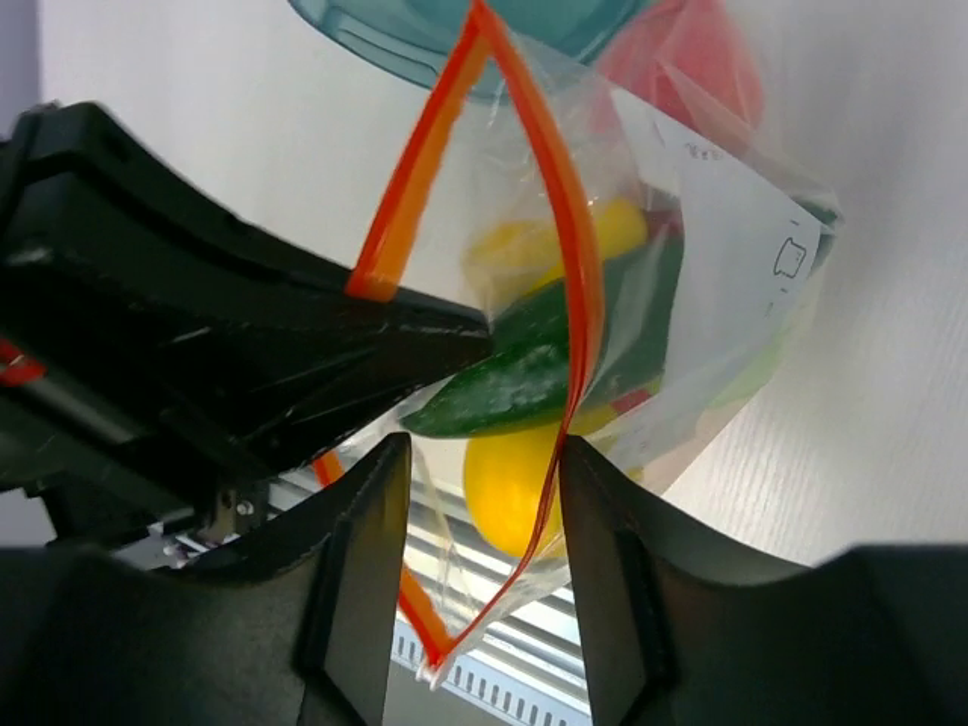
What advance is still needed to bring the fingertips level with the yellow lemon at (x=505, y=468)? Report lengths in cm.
4.2
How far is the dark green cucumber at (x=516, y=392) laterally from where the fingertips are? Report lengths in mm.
11 right
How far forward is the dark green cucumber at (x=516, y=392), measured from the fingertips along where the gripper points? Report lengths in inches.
1.9
